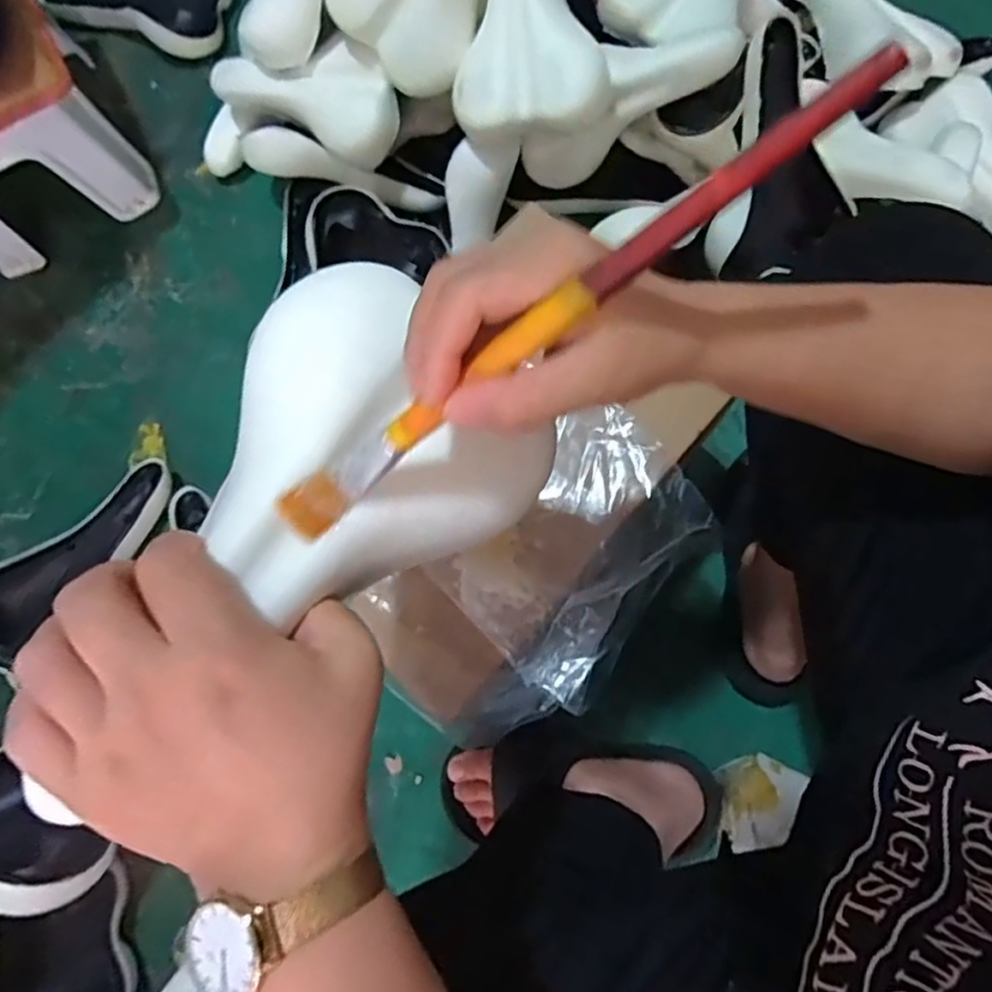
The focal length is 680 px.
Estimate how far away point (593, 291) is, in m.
0.238
